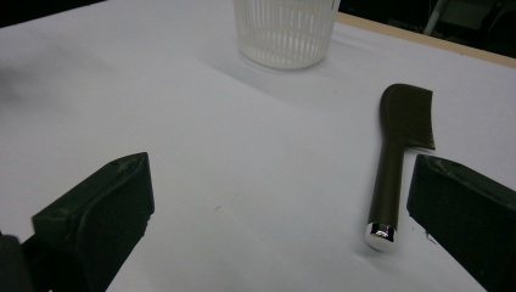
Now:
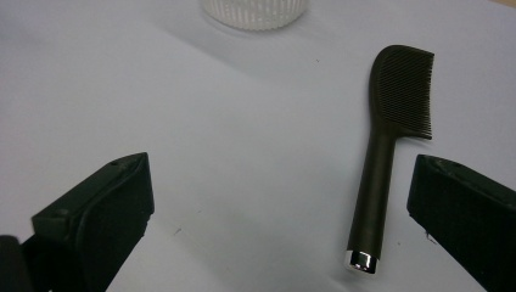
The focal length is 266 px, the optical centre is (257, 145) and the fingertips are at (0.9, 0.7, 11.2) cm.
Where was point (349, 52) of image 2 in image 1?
[362, 88]
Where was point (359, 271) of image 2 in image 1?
[379, 240]
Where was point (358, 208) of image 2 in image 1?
[375, 194]
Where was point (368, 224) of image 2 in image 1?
[384, 205]
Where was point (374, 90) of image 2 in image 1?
[384, 113]
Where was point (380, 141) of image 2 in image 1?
[391, 147]
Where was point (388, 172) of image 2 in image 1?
[399, 172]
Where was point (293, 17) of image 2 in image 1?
[315, 61]
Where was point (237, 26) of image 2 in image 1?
[269, 65]
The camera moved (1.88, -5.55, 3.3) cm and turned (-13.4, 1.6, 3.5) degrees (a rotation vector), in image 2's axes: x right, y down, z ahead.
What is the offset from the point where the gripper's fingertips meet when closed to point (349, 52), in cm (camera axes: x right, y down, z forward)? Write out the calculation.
Match in image 1: (362, 88)
Lens distortion: small
With the camera's turn undone = (362, 88) rotated by (13.4, -1.6, -3.5) degrees = (356, 12)
Disparity in y = 12 - 52 = -40 px
Pixels from centre = 12 - 145 = -133 px
Depth = (focal length * move down - pixels from centre * move ahead) / disparity = (266 * (-5.55) - (-133) * 3.3) / (-40) = (-1476.3 - (-438.9)) / (-40) = -1037.4 / (-40) = 25.9 cm
Right of the camera = (x - centre x) * depth / focal length = (349 - 257) * 25.9 / 266 = 9.0 cm
Down from the camera = (y - centre y) * depth / focal length = (52 - 145) * 25.9 / 266 = -9.1 cm
From the fingertips = (right, down, depth) - fingertips = (9.0, -9.1, 25.9) - (0.9, 0.7, 11.2) = (8.1, -9.8, 14.7) cm
Between the fingers? no
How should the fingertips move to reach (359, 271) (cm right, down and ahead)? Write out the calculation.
Match in image 1: (379, 240)
Lens distortion: small
With the camera's turn undone = (379, 240) rotated by (13.4, -1.6, -3.5) degrees = (368, 167)
Disparity in y = 167 - 271 = -104 px
Pixels from centre = 167 - 145 = 22 px
Depth = (focal length * move down - pixels from centre * move ahead) / disparity = (266 * (-5.55) - 22 * 3.3) / (-104) = (-1476.3 - 72.6) / (-104) = -1548.9 / (-104) = 14.9 cm
Right of the camera ~ 5.8 cm
Down from the camera ~ 7.2 cm
From the fingertips = (right, down, depth) - fingertips = (5.8, 7.2, 14.9) - (0.9, 0.7, 11.2) = (4.9, 6.5, 3.7) cm
Between the fingers? no
